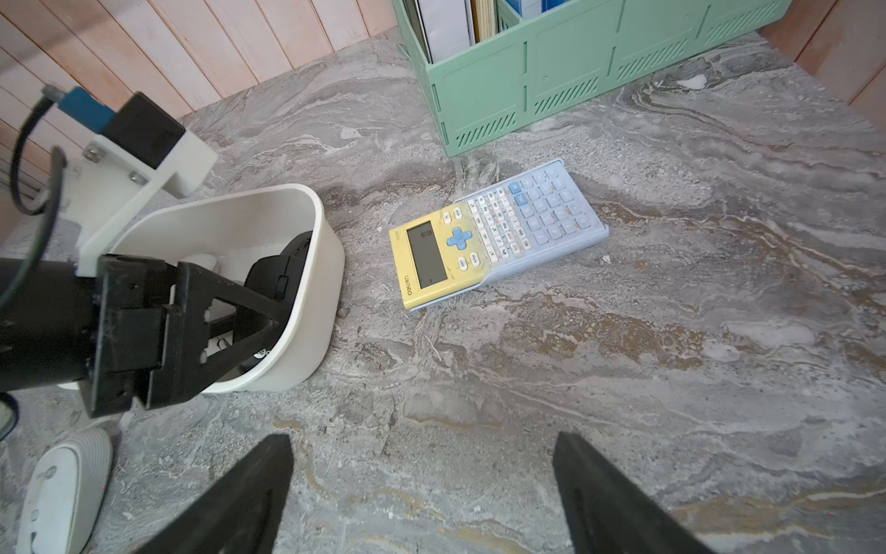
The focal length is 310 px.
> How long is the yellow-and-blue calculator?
0.163 m end to end.
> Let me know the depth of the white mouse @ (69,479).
Around 0.251 m.
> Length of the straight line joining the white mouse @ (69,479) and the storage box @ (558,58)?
They're about 0.528 m apart.
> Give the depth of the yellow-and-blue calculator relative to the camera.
Roughly 0.253 m.
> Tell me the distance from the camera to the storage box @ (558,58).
About 0.274 m from the camera.
